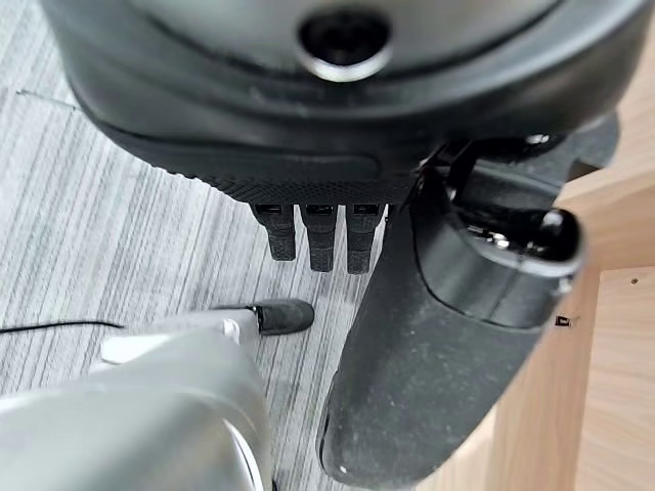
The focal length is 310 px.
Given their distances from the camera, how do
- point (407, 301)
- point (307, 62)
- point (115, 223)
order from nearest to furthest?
point (307, 62), point (407, 301), point (115, 223)

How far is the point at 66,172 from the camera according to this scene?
1.702 ft

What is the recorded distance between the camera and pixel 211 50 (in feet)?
0.15

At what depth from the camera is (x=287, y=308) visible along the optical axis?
555mm

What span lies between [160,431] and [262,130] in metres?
0.10

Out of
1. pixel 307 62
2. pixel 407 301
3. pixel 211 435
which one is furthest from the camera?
pixel 211 435

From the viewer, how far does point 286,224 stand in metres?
0.14

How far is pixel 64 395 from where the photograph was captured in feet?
0.36

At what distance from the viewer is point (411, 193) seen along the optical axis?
0.07 meters

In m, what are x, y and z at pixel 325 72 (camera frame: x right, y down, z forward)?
(-0.002, -0.028, 0.047)

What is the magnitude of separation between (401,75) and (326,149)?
0.056 ft

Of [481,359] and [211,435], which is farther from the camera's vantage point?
[211,435]

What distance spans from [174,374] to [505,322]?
0.499ft

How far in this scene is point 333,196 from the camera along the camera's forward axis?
0.09 metres

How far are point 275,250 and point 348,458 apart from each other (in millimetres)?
101

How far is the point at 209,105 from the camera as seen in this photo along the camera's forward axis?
0.05m

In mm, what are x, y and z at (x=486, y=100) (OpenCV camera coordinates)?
(22, -24, 47)

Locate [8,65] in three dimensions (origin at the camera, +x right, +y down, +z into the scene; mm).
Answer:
(-565, -326, 511)

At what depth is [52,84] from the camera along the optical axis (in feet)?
1.74

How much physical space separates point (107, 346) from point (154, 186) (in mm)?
386

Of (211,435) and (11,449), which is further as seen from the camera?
(211,435)

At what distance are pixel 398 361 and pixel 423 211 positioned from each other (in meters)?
0.04

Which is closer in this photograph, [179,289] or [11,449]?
[11,449]
